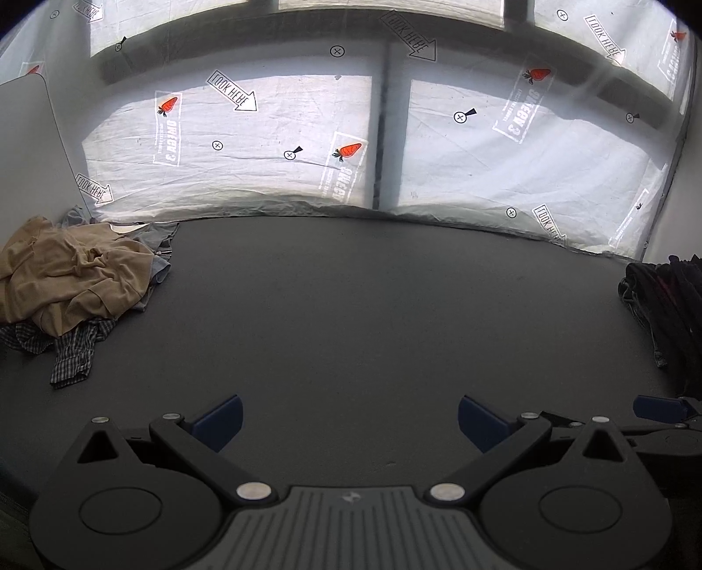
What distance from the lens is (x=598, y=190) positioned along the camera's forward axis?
2.095 ft

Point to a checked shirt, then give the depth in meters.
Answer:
[75,351], 0.437 meters

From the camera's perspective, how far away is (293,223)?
2.526 feet

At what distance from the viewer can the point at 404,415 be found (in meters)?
0.415

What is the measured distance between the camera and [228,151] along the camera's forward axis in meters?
0.703

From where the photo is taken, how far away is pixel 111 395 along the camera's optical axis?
15.90 inches

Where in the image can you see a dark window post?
(386, 132)

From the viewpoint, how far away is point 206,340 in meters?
0.496

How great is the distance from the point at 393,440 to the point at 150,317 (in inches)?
18.69

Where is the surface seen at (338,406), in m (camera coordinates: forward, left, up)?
(0.423, 0.016, -0.115)

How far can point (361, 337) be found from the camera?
1.680ft

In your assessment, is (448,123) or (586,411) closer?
(586,411)

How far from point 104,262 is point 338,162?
58.0cm

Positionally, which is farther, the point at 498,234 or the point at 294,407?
the point at 498,234

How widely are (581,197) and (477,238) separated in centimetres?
33.8

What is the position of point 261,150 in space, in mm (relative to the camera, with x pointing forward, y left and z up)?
(700, 218, 413)

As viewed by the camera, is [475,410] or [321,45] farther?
[321,45]

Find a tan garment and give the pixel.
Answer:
[66,272]

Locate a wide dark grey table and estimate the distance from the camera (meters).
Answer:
(351, 316), 0.547 meters

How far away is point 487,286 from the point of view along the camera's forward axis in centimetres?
62.1

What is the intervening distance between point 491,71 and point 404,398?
675 millimetres
